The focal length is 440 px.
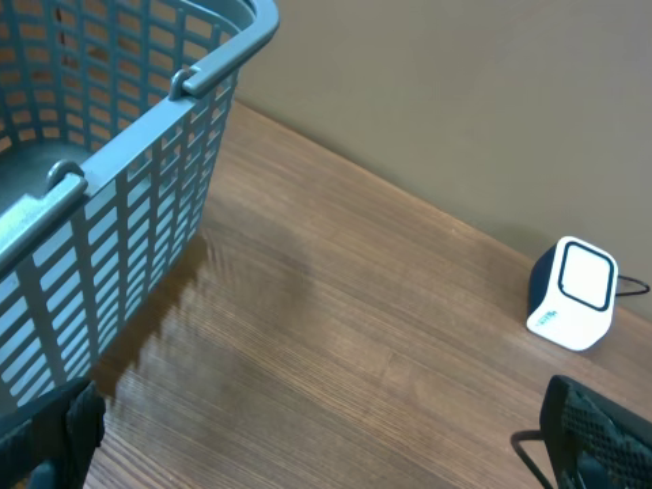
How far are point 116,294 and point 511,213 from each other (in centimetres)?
56.3

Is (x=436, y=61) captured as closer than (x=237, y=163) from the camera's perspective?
Yes

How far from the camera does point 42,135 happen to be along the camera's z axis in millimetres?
506

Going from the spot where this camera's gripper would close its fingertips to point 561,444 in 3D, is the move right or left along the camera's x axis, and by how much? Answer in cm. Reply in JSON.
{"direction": "right", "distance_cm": 4.9}

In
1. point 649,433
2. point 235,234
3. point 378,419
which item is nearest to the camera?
point 649,433

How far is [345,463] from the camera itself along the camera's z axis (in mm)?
414

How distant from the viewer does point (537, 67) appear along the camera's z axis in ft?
1.759

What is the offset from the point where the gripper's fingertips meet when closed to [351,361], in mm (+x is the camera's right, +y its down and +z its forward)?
(29, 95, 389)

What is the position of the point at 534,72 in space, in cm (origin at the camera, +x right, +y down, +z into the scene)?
(25.7, -21.2, 54.2)

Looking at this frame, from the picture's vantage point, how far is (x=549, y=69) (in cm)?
53.3

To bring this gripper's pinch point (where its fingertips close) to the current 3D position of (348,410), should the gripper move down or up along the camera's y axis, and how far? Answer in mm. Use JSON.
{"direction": "down", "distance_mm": 136}

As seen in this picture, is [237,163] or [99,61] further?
[237,163]

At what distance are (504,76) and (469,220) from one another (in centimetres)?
23.0

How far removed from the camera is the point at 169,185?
32.9 cm

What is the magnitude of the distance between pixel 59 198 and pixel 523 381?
530 millimetres

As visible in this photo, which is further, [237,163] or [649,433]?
[237,163]

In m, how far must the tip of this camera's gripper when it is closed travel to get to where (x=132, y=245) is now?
0.259

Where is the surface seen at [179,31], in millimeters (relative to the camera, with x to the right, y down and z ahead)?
(-131, -191, 393)

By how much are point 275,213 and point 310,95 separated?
218 mm

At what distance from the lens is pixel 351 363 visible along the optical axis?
0.483m

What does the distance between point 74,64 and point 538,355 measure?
64.2cm

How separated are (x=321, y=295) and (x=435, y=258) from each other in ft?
0.625

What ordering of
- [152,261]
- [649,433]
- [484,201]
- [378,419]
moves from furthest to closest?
[484,201], [378,419], [152,261], [649,433]

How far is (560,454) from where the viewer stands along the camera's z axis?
8.8 cm

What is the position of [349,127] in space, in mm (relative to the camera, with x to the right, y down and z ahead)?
(37, -185, 694)

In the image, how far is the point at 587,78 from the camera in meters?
0.521

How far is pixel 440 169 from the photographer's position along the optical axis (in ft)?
2.213
